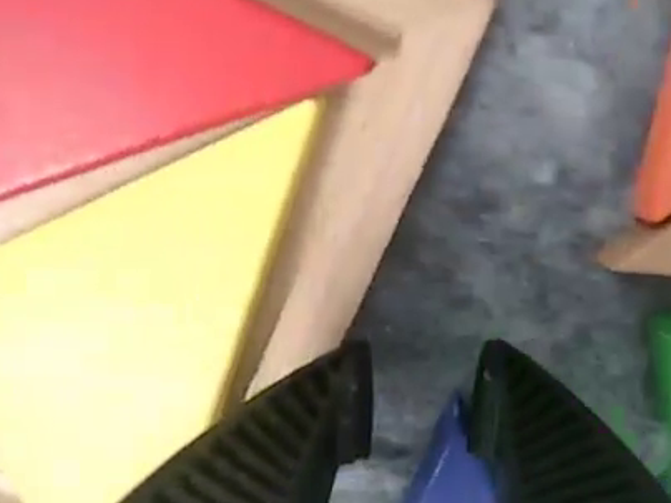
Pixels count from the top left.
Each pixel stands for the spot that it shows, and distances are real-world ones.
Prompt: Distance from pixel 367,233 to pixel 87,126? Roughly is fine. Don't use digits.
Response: four centimetres

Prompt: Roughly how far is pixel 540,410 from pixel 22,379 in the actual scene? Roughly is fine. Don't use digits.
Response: eight centimetres

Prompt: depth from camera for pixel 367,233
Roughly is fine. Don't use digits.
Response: eleven centimetres

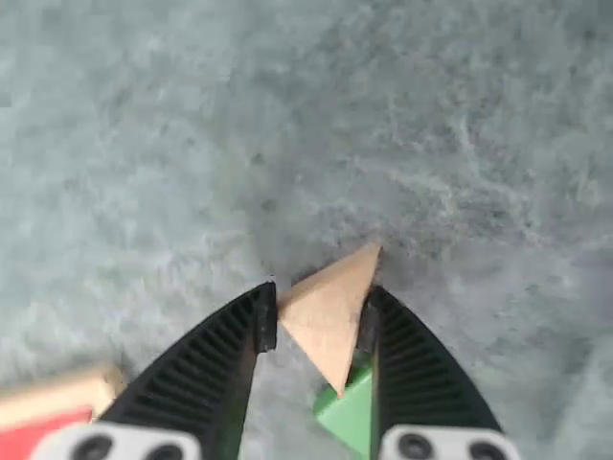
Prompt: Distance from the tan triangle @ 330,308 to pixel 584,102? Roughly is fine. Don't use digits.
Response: eight centimetres

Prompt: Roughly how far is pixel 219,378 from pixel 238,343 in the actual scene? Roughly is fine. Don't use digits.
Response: one centimetre

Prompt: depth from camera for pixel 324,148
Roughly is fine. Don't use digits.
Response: twelve centimetres

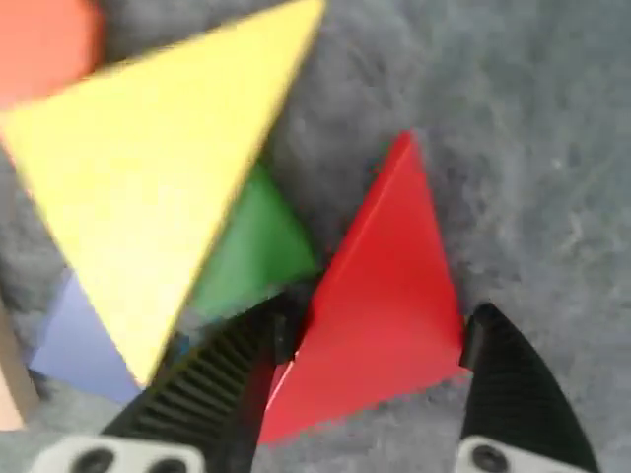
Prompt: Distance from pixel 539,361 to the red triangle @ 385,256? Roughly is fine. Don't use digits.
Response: four centimetres

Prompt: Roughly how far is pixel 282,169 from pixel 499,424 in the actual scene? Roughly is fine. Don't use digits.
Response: seven centimetres

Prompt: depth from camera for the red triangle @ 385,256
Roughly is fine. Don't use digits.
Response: eleven centimetres

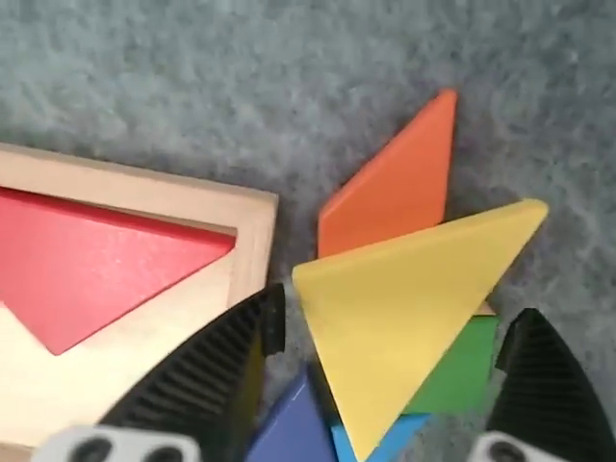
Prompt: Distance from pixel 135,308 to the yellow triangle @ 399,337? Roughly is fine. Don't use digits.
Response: eight centimetres

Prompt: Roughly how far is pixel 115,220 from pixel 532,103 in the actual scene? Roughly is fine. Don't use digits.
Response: twelve centimetres

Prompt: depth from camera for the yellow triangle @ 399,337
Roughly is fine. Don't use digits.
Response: twelve centimetres

